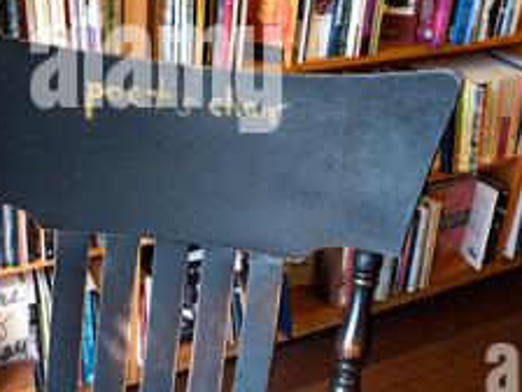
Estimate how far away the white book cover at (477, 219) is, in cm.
199.8
